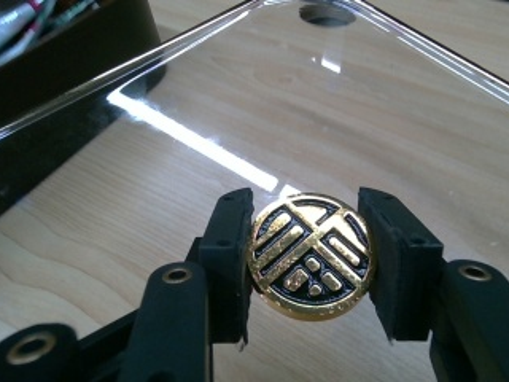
Query: Out of the spot at pixel (196, 101) and the spot at pixel (336, 269), which is closer in?
Result: The spot at pixel (336, 269).
Query: Estimate how far from the lens the lid seen at (433, 120) is.
Result: 21.0 centimeters.
Query: how far between the spot at pixel (296, 303) and the lid seen at (433, 120)
Result: 17.9 centimeters.
Query: From the camera, how far is the spot at pixel (366, 234)?
Result: 8.7 centimeters.
Query: Tell me how far into the scene the spot at pixel (296, 303) sits, measured from the camera.
Result: 8.1 centimeters.
